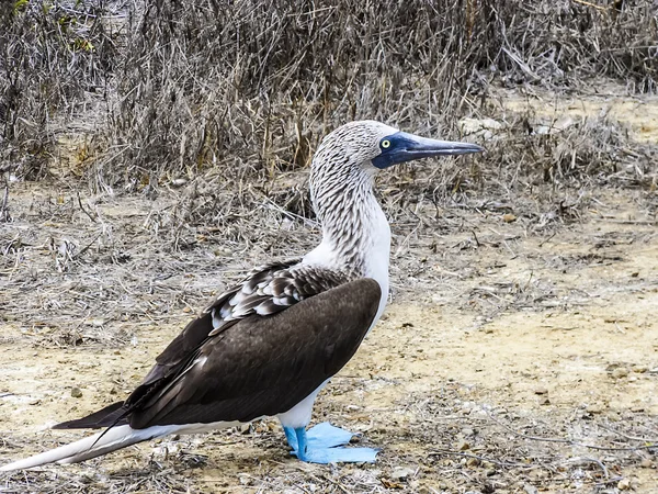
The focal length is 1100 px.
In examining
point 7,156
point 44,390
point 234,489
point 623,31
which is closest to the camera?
point 234,489

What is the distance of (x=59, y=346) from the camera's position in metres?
4.98

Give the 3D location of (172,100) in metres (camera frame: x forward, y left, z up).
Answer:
(7.23, 1.03, 0.96)

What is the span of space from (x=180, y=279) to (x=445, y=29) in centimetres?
341

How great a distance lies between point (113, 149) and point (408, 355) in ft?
9.40

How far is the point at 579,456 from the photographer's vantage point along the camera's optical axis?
13.0 ft

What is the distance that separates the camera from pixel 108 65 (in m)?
8.48

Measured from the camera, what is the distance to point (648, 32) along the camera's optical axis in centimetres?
891

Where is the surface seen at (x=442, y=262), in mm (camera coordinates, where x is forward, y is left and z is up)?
(5949, -614, -86)

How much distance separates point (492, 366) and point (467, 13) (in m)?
4.22

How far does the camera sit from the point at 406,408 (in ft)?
14.5

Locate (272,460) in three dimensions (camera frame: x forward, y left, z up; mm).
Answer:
(4039, 207, -783)

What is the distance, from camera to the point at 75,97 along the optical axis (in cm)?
807

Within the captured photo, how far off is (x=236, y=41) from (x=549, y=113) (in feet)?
7.92

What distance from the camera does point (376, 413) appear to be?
4398 mm

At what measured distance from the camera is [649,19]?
8.96 metres

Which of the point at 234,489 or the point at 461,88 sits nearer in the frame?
the point at 234,489

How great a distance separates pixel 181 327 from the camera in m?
5.18

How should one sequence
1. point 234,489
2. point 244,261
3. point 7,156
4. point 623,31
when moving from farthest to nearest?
point 623,31 → point 7,156 → point 244,261 → point 234,489

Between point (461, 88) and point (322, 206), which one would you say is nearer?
point (322, 206)

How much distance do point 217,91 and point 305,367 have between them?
379cm

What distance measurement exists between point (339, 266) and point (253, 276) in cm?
33

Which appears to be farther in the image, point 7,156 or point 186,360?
point 7,156
